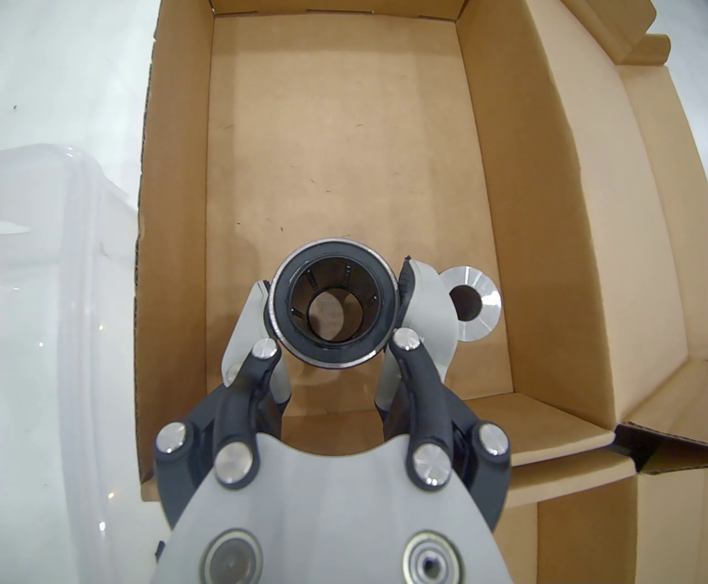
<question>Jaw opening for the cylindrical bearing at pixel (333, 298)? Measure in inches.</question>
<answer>Looks like 2.0 inches.</answer>
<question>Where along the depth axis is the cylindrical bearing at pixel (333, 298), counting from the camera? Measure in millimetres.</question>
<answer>The camera is 176 millimetres from the cylindrical bearing at pixel (333, 298).</answer>
